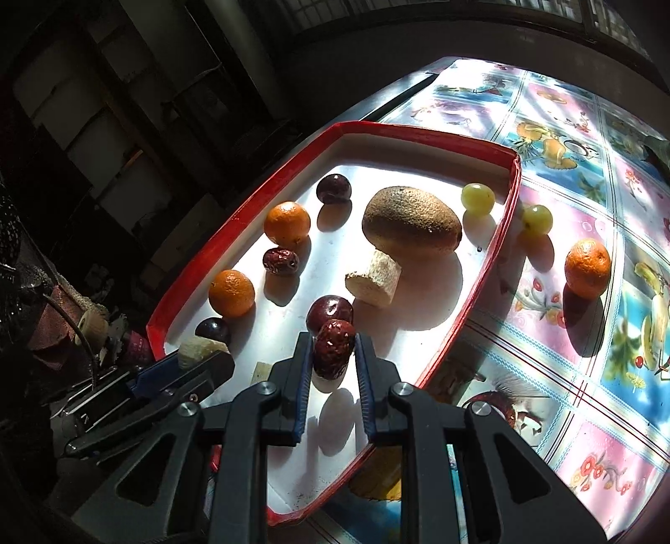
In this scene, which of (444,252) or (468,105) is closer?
(444,252)

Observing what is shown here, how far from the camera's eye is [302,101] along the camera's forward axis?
1.58 meters

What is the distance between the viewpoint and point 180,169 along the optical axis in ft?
4.72

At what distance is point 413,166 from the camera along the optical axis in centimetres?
21.4

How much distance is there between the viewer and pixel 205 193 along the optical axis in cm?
141.4

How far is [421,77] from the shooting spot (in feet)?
1.13

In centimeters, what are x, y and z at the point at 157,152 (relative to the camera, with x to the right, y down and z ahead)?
(-118.8, -84.1, 130.7)

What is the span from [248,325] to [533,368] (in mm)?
192

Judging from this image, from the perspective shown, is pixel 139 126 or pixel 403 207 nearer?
pixel 403 207

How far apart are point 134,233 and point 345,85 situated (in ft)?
5.85

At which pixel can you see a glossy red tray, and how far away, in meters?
(509, 218), 0.123 meters

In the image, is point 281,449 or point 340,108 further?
point 340,108

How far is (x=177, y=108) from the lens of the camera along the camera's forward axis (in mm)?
1031

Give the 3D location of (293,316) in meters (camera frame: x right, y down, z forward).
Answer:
(-0.026, 0.028, 0.174)

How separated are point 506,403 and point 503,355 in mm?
27

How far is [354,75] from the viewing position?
1.20m

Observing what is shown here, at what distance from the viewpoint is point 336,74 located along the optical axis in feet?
4.12

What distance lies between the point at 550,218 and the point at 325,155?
228 millimetres
